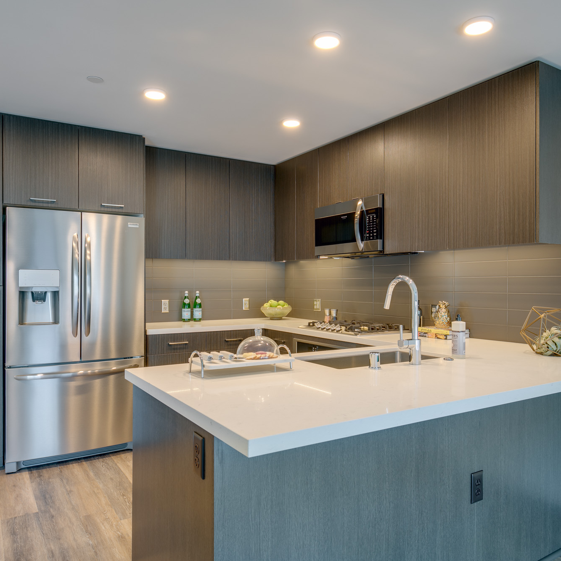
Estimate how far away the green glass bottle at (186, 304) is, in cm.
419.9
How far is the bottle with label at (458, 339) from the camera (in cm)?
225.0
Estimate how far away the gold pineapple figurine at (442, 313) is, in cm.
314.5
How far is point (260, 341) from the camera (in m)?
1.92
